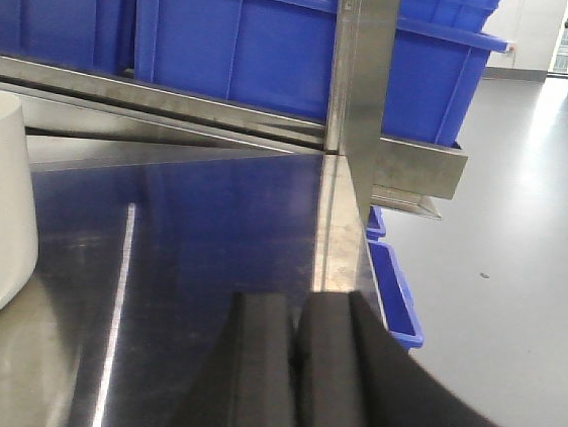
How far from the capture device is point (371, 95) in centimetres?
57.6

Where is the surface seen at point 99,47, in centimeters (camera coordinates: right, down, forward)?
(-22.4, -20.3, 60.8)

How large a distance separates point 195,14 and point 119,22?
9.3 centimetres

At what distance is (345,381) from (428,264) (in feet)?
6.391

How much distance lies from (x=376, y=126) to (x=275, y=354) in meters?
0.533

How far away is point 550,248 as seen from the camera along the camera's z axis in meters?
2.082

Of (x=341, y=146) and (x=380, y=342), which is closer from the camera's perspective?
(x=380, y=342)

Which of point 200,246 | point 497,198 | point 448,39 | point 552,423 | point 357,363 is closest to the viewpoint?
point 357,363

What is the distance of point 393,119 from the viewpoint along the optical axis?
65.4 centimetres

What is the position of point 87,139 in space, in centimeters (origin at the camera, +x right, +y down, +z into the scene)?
(-25.2, -9.6, 64.5)

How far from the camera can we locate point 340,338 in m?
0.097

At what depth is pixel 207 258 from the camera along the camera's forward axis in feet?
1.251

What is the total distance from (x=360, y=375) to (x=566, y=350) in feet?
5.611

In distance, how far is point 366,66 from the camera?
0.558 meters

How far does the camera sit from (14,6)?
0.610 m

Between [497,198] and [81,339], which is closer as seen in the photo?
[81,339]

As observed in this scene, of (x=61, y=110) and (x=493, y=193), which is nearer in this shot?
(x=61, y=110)

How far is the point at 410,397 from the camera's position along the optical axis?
76 mm

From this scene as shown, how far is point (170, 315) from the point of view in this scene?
316 mm

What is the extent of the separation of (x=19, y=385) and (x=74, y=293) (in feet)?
0.258

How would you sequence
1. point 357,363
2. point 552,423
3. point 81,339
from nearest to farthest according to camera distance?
point 357,363, point 81,339, point 552,423

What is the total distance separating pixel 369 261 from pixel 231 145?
314 millimetres

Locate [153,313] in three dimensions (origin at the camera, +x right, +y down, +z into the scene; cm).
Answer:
(-8.1, 6.2, 31.6)
